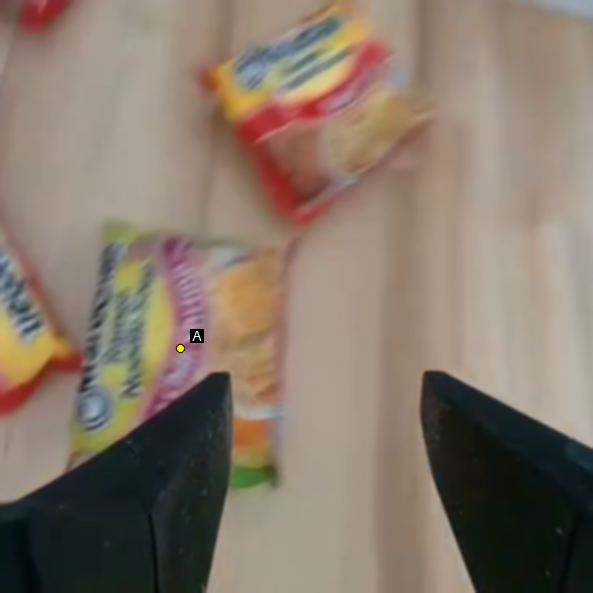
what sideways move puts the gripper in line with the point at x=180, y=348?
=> Left 6.1cm.
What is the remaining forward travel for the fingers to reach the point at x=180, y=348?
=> 13.9cm.
